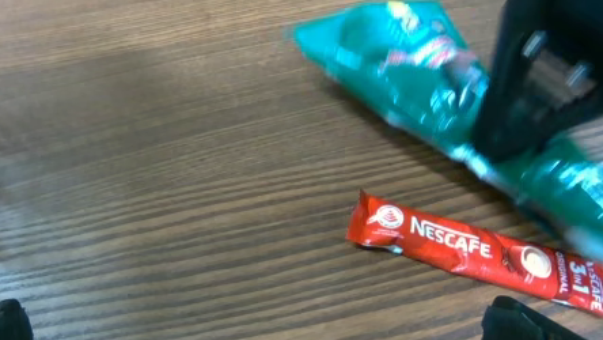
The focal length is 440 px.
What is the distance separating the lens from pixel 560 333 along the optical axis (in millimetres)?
79

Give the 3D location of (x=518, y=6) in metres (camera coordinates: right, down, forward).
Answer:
(0.091, -0.069, 0.195)

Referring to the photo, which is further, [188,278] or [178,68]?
[178,68]

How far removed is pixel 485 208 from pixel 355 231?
85 millimetres

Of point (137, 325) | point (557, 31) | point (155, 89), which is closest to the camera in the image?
point (557, 31)

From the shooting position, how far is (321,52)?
0.956 ft

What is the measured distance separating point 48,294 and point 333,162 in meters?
0.180

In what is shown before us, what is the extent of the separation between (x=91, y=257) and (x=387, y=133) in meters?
0.197

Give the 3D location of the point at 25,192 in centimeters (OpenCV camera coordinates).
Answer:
(-16.5, 1.3, 24.8)

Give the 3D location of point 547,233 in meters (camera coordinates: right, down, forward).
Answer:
(0.144, 0.037, 0.273)

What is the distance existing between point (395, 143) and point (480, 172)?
0.184 ft

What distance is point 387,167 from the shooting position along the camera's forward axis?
0.931 feet

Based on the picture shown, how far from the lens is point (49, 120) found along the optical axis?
274 millimetres

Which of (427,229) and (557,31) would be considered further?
(427,229)

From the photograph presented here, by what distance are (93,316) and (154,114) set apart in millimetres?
130

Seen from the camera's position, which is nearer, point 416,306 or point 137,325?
point 137,325

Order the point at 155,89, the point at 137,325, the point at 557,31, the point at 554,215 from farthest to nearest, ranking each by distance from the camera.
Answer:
the point at 155,89, the point at 554,215, the point at 137,325, the point at 557,31

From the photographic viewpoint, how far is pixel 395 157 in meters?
0.288

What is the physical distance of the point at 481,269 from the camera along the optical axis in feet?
0.829

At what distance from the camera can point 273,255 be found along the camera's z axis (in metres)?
0.248

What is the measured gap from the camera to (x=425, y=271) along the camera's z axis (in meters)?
0.254

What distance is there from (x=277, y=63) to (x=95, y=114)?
0.131 meters

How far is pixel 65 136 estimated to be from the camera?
0.270m
